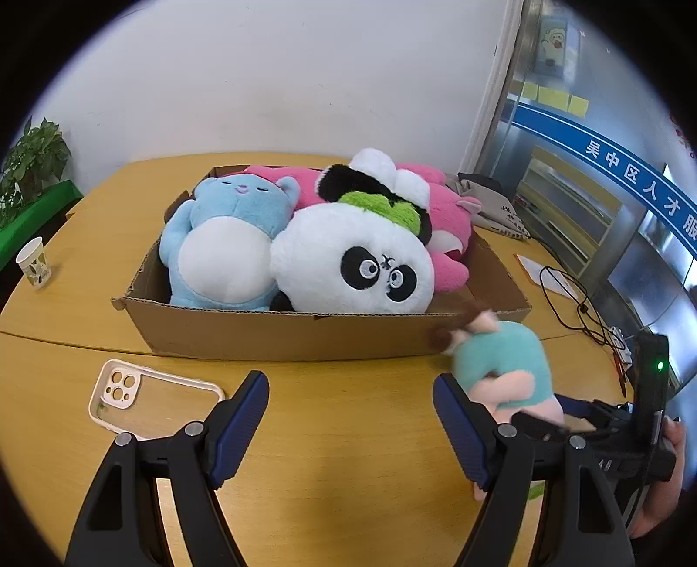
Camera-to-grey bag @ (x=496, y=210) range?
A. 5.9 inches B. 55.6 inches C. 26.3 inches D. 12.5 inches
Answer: C. 26.3 inches
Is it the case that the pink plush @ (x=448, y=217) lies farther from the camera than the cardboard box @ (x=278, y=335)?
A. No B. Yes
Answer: B. Yes
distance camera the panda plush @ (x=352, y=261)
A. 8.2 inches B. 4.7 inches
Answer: A. 8.2 inches
